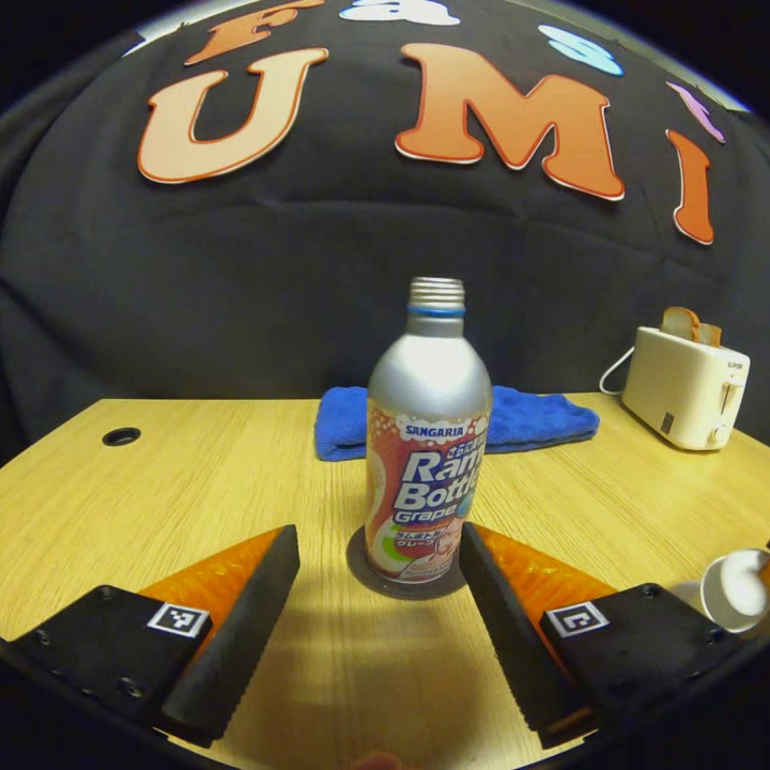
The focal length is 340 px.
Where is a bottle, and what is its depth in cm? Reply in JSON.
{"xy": [431, 383], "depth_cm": 12.7}
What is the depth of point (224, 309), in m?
0.393
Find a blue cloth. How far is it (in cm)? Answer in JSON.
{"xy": [536, 420], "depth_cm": 34.5}
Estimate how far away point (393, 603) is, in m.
0.157
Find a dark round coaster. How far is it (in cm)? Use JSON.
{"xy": [450, 581], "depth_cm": 16.7}
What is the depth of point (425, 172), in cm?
33.1
